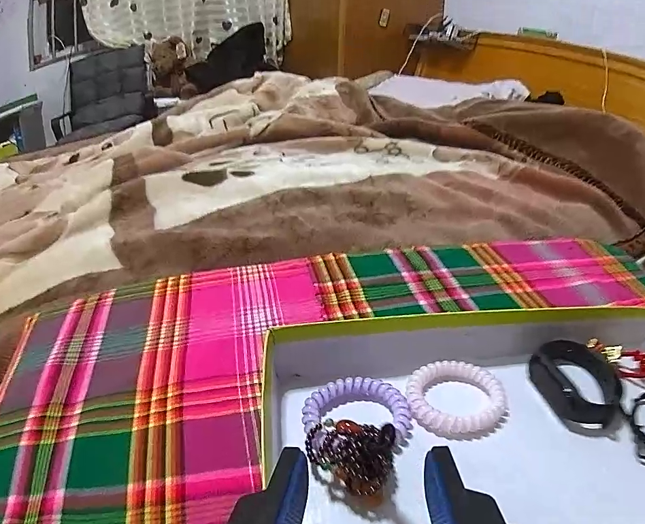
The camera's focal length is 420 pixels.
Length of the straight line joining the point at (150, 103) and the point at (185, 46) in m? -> approximately 0.39 metres
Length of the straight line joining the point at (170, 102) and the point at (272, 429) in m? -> approximately 2.13 metres
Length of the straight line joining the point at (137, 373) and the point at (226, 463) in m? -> approximately 0.09 metres
